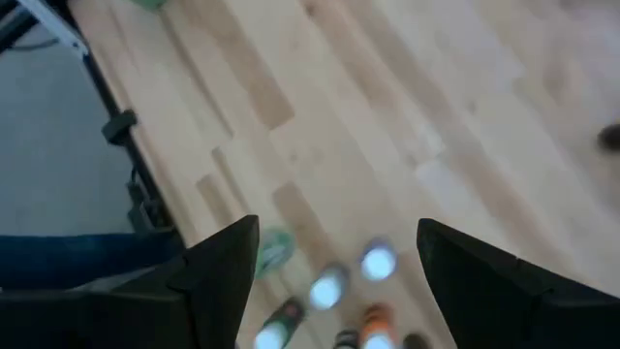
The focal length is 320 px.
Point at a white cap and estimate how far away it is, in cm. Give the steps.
Location: (380, 258)
Opposite edges: (378, 245), (378, 280)
Apparent size = 280 − 245 = 35 px
Actual size ≈ 3.2 cm
Distance = focal length × actual size ÷ apparent size = 320 × 3.2 ÷ 35 = 29.3 cm
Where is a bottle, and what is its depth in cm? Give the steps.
Location: (378, 331)
Opposite edges: (363, 326), (393, 326)
Apparent size = 393 − 363 = 30 px
Actual size ≈ 3.1 cm
Distance = focal length × actual size ÷ apparent size = 320 × 3.1 ÷ 30 = 33.1 cm
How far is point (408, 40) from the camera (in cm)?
41.0
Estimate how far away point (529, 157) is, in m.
0.37
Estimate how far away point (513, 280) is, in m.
0.06
